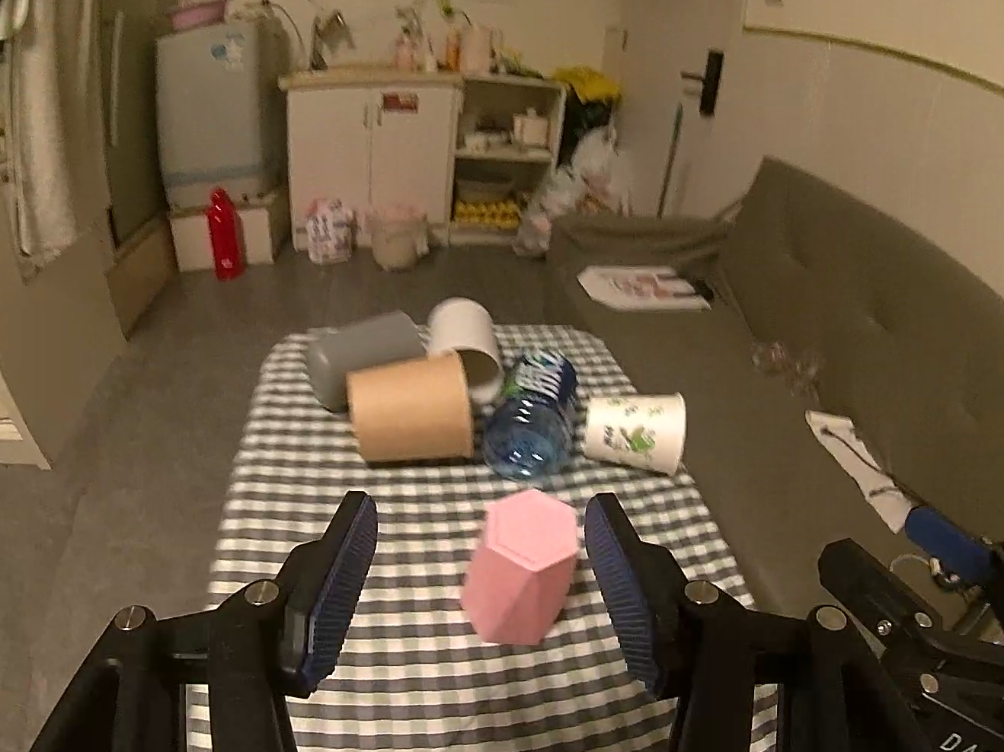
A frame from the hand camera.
In image terms, which way, right or left, should the gripper shift to go from the white cup located at (638, 431) over to the brown paper cup located at (410, 409)?
left
Would the pink hexagonal cup located at (519, 575) need a longer hook than the white cup located at (638, 431) to pull it in to the camera?
no
Going left to right through the image, is the white cup located at (638, 431) the first of the white cup located at (638, 431) and the brown paper cup located at (410, 409) you would count?
no
Would a camera move just long enough to touch the pink hexagonal cup located at (519, 575) be too short to touch the brown paper cup located at (410, 409)?
yes
